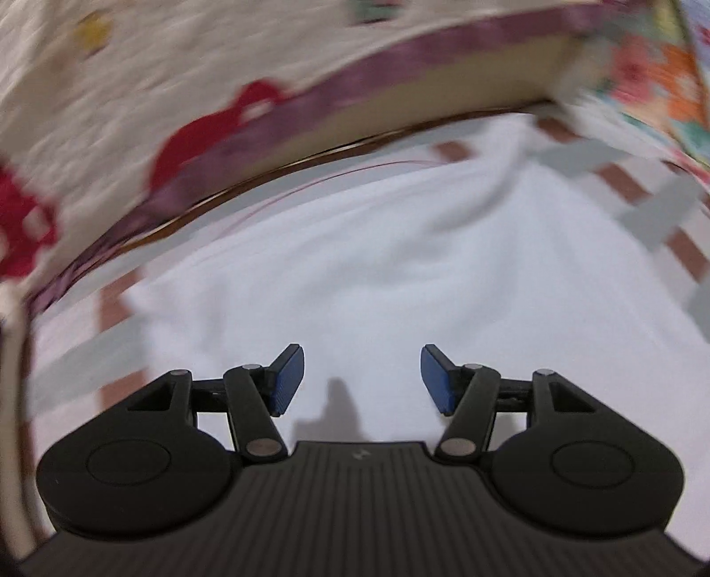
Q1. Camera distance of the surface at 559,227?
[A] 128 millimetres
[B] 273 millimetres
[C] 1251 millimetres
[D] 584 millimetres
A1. B

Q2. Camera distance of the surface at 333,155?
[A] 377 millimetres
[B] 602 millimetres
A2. A

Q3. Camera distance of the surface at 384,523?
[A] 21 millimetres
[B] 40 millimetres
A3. B

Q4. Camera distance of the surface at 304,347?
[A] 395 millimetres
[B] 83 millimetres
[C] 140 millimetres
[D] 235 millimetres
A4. D

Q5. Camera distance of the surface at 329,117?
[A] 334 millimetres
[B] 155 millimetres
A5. A

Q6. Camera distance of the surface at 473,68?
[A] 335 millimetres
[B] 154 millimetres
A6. A

